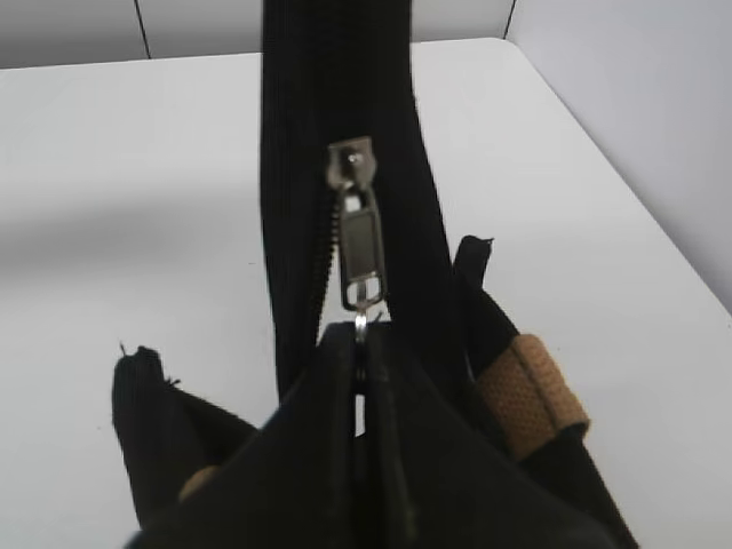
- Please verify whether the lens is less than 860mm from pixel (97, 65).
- yep
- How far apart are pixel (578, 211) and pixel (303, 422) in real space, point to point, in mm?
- Approximately 418mm.
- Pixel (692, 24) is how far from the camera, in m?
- Roughly 0.410m from the viewpoint.
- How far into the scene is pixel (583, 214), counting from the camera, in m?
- The depth is 0.453m.
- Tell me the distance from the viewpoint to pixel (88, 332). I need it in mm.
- About 355mm from the camera.
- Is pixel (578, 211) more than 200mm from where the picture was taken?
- yep
